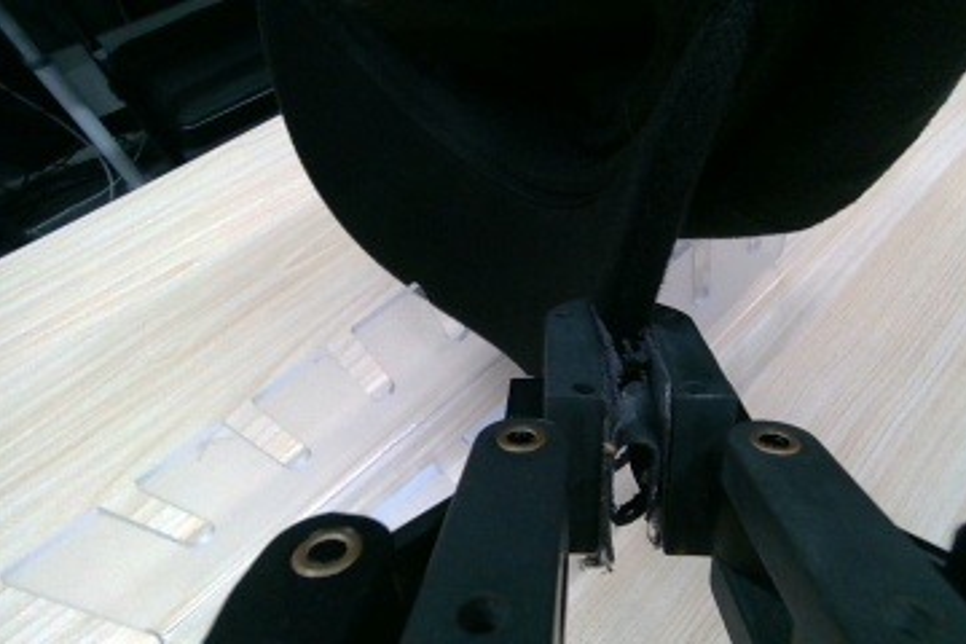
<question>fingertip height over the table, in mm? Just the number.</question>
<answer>122</answer>
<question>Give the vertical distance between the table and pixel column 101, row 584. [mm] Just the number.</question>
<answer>44</answer>
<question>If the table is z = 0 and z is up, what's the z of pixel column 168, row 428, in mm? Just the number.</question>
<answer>0</answer>
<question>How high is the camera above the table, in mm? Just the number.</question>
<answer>215</answer>
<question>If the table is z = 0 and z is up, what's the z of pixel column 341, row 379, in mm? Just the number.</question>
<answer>55</answer>
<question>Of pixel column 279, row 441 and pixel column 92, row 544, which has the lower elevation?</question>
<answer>pixel column 279, row 441</answer>
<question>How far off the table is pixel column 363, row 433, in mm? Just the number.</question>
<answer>23</answer>
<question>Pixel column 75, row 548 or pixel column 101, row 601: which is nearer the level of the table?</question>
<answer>pixel column 101, row 601</answer>
